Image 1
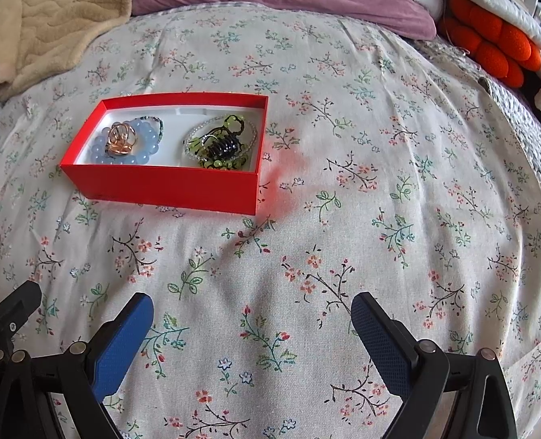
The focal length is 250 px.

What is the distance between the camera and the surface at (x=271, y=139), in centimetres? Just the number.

25.0

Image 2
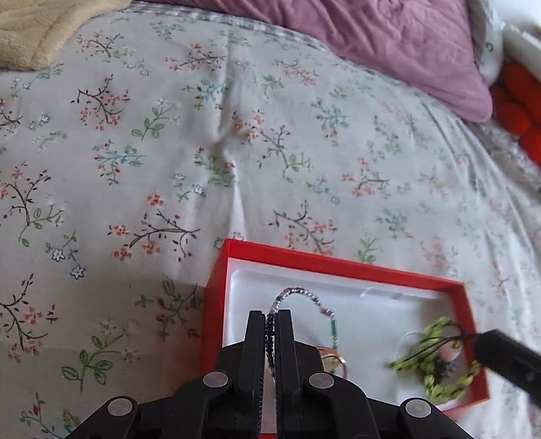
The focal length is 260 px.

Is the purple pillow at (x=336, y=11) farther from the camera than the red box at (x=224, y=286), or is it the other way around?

purple pillow

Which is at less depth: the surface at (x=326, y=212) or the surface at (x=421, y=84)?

surface at (x=326, y=212)

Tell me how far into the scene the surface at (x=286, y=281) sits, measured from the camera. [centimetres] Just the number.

16.2

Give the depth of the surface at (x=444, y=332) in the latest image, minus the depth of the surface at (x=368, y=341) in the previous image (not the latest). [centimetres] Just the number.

8.1

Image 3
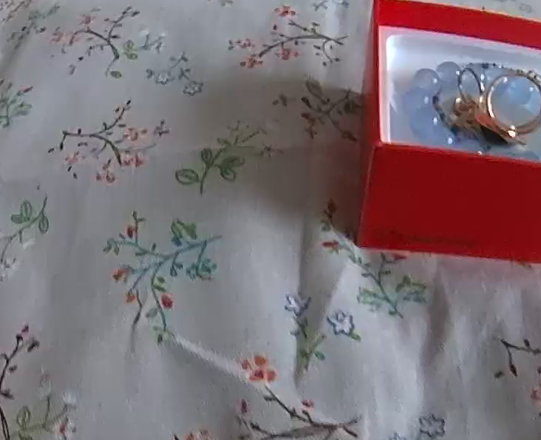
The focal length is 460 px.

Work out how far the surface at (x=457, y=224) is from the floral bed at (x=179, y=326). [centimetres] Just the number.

10.7

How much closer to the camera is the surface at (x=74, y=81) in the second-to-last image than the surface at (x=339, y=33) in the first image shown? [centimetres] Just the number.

10.2

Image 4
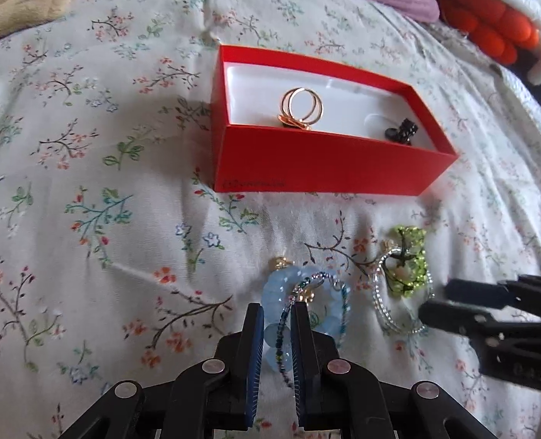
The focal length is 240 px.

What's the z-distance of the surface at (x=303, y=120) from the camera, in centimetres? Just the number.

17.9

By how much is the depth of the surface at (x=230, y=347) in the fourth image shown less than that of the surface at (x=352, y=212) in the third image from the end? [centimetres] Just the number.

17.8

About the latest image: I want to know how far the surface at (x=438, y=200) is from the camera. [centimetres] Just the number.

22.5

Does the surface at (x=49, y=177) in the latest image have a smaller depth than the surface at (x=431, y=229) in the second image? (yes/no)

yes

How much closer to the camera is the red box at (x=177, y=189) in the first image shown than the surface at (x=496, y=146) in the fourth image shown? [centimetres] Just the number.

14.9

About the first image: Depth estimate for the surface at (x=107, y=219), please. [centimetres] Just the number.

19.2

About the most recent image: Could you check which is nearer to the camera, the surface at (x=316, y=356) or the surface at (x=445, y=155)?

surface at (x=316, y=356)

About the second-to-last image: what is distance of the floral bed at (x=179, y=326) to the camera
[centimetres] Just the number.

18.7

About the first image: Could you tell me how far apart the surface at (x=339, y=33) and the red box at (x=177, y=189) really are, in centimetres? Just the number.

39.1

